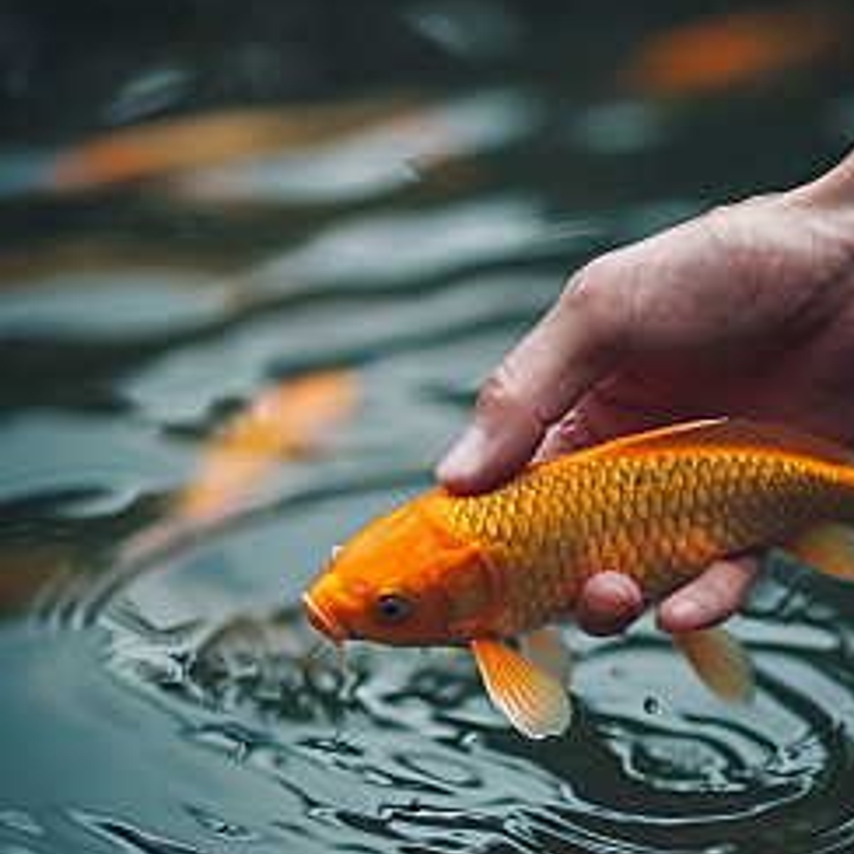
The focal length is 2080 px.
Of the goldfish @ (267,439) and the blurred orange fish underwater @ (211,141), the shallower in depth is the goldfish.
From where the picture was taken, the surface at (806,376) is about 59.3 cm away.
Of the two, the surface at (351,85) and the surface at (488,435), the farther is the surface at (351,85).
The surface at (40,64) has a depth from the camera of 87.7 cm.
